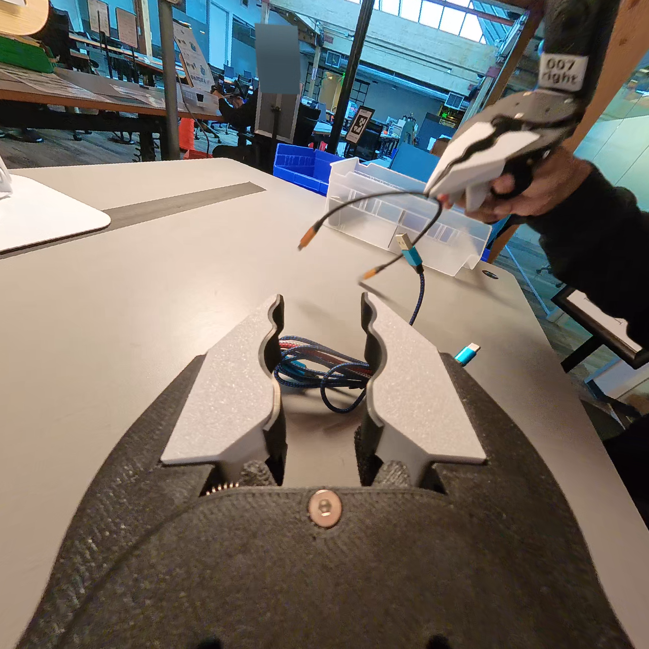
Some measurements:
What's the z-distance of the surface at column 483, row 490 from the camera? Answer: Around 5.7 cm
Tell me the distance from the camera to the surface at column 337, row 578. Answer: Around 4.2 cm
From the camera, how far is the surface at column 631, row 1? Answer: Around 102.8 cm
depth of the surface at column 420, row 403 Answer: Around 7.5 cm
Of the surface at column 268, row 151 and the surface at column 327, row 466, which is a longer way from the camera? Answer: The surface at column 268, row 151
